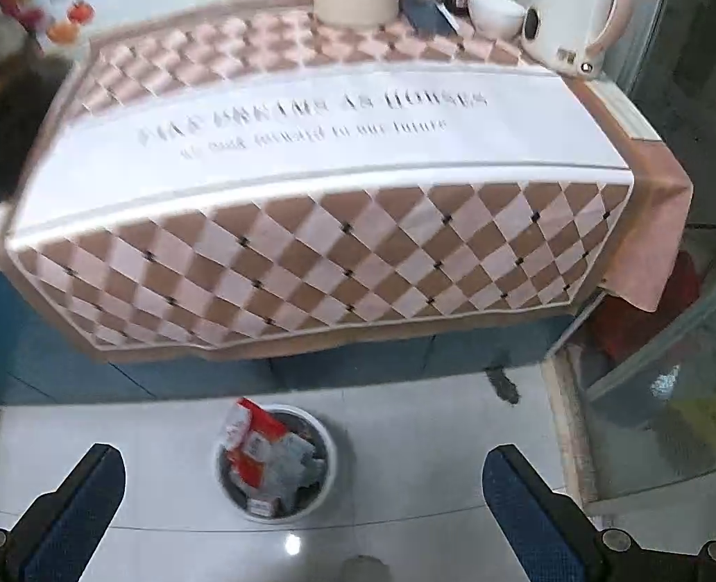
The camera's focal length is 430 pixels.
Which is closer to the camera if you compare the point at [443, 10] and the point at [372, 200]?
the point at [372, 200]
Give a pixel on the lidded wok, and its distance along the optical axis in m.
can't see any lidded wok
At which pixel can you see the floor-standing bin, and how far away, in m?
[328, 488], 0.76 m
